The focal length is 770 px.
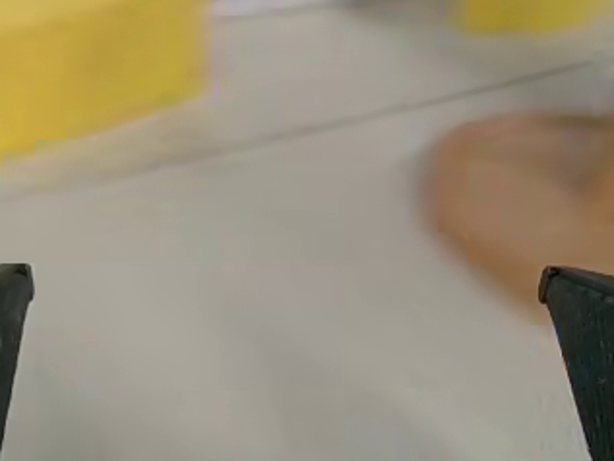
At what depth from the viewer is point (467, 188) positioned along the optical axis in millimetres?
256

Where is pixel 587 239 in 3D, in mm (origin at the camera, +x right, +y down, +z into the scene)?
(82, 3, 236)

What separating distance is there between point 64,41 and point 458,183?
141 mm

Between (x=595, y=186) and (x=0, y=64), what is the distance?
0.20m

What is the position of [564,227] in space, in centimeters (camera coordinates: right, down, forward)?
(7.7, -0.1, 24.0)

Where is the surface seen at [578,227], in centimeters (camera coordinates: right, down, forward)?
(8.1, -0.1, 24.1)

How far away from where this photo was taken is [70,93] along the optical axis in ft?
0.88

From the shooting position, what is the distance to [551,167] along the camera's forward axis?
0.27 metres

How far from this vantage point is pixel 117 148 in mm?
277

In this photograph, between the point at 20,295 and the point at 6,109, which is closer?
the point at 20,295

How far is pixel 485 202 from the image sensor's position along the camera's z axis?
0.25 m

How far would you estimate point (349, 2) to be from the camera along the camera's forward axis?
0.41 meters

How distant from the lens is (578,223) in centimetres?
24.3

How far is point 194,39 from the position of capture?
29.5 cm

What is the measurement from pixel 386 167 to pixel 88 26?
0.383 ft

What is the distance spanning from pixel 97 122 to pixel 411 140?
0.391ft

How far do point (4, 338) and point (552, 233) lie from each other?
0.18 meters

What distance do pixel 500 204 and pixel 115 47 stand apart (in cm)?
14.3

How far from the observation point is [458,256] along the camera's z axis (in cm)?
24.1
